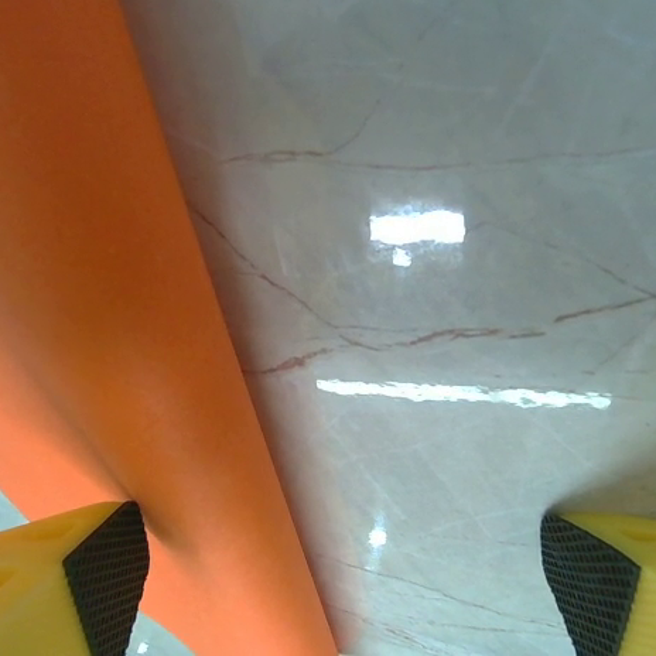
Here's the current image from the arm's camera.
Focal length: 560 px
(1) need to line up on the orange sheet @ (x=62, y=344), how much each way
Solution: I'd say 4.0 cm left and 3.6 cm up.
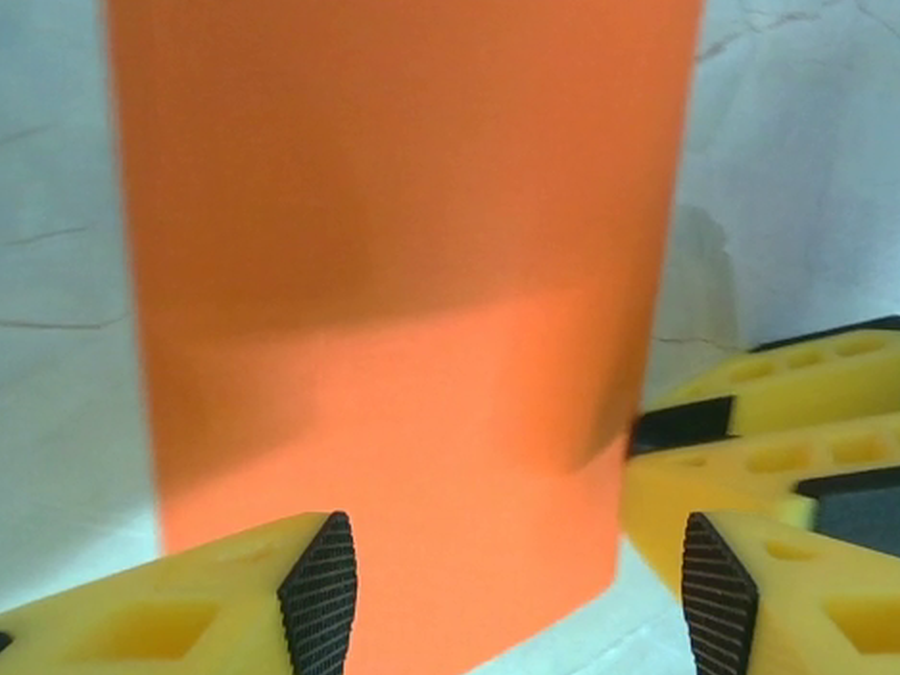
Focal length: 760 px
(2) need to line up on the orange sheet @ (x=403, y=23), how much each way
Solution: I'd say 1.5 cm left and 5.7 cm up.
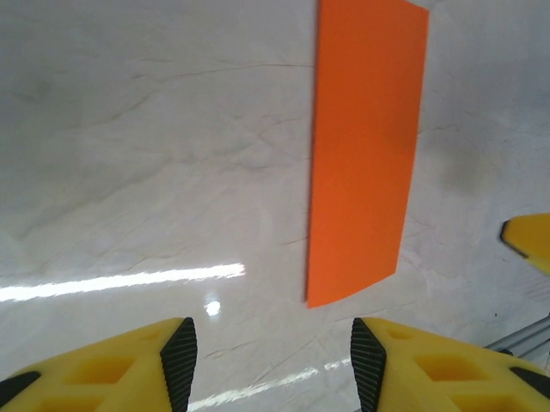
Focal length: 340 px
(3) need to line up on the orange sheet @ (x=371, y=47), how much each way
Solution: I'd say 6.1 cm right and 7.0 cm up.
